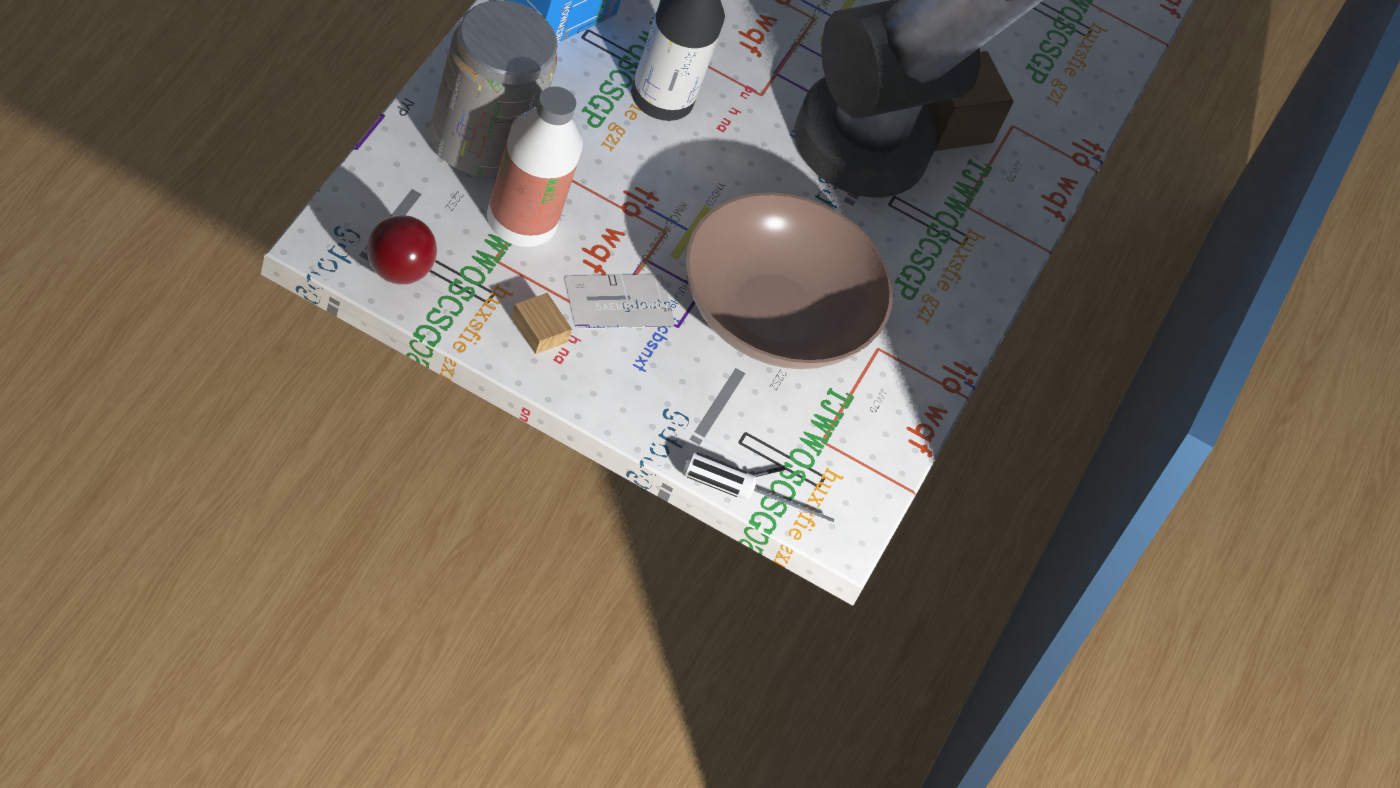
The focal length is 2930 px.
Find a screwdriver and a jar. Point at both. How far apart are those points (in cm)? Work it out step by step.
Screwdriver: pixel (731, 480), depth ≈ 233.5 cm
Jar: pixel (490, 83), depth ≈ 238.6 cm
Gap across the image ≈ 37.7 cm
Depth gap = 238.6 − 233.5 = 5.1 cm
Distance = √(gap across the image² + depth gap²) = √(37.7² + 5.1²) = 38.0 cm
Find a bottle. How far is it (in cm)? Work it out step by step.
Position in the image: (536, 171)
Opposite edges: (503, 155), (572, 176)
Size in the image = √((572 − 503)² + (176 − 155)²) = 72 px
Real size ≈ 5.8 cm
Depth = focal length × real size / size in the image = 2930 × 5.8 / 72 = 236.0 cm
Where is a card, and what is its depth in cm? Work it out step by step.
Position in the image: (619, 301)
Opposite edges: (570, 302), (668, 300)
Size in the image = √((668 − 570)² + (302 − 300)²) = 98 px
Real size ≈ 8.5 cm
Depth = focal length × real size / size in the image = 2930 × 8.5 / 98 = 254.1 cm
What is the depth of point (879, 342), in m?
2.48
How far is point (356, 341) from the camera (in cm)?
323.7
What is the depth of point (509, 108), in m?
2.40
